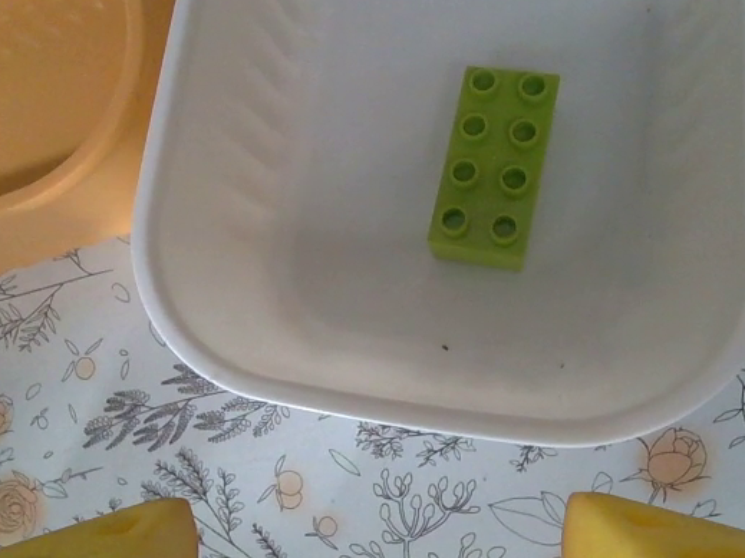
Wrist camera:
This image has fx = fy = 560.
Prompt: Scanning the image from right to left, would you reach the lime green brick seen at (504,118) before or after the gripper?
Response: Before.

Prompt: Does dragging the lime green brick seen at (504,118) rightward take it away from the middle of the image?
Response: Yes.

